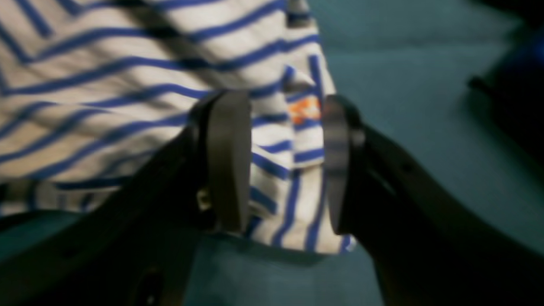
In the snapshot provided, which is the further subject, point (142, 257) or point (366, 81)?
point (366, 81)

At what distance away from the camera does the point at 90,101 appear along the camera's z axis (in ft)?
0.608

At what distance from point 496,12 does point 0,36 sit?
11.01 inches

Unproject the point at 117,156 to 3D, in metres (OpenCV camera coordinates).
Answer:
(-0.086, 0.002, 0.184)

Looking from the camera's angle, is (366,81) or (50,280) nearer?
(50,280)

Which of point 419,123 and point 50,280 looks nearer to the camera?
point 50,280

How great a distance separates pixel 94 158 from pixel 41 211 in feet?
0.223

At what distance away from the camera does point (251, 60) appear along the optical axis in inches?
6.65

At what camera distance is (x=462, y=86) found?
0.178 m

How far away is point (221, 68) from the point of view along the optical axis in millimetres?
173

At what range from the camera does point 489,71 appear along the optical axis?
17.5 cm

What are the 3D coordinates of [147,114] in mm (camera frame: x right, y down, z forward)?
(-69, -22, 183)

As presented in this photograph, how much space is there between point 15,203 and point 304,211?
7.04 inches

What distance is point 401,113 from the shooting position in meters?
0.183

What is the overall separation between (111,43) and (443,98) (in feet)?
0.614

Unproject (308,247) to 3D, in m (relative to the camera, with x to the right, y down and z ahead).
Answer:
(0.021, 0.054, 0.188)

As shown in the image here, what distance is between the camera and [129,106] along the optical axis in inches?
7.25

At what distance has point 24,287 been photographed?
0.154 feet

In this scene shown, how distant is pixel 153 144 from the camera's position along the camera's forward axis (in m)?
0.180

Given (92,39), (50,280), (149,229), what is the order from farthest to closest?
(92,39), (149,229), (50,280)

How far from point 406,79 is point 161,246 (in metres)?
0.159

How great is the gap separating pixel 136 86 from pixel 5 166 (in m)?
0.088

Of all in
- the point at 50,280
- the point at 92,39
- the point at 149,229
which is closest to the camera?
the point at 50,280
